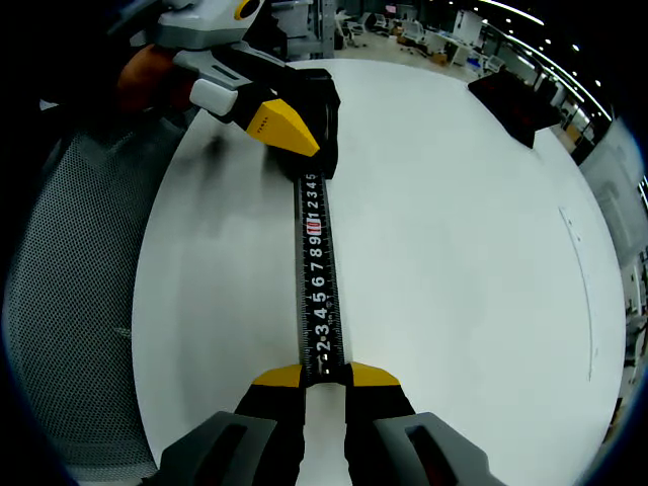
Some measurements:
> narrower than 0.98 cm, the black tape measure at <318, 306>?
No
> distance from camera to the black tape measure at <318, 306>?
It's about 0.117 m away.
